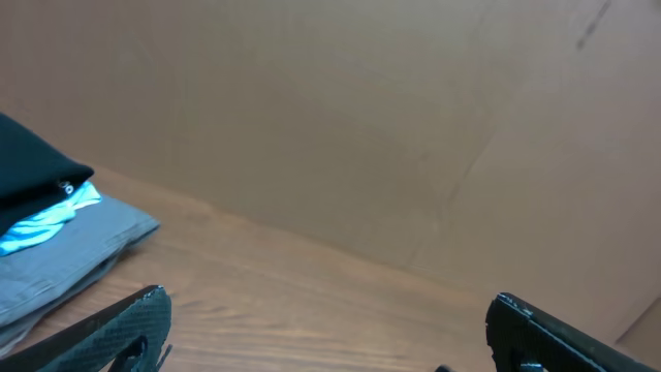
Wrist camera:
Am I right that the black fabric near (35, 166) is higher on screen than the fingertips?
yes
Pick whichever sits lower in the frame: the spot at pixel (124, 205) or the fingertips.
the fingertips
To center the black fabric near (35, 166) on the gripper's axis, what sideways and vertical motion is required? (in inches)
left: 11.2 and down: 2.0
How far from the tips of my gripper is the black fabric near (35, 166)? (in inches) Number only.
14.3
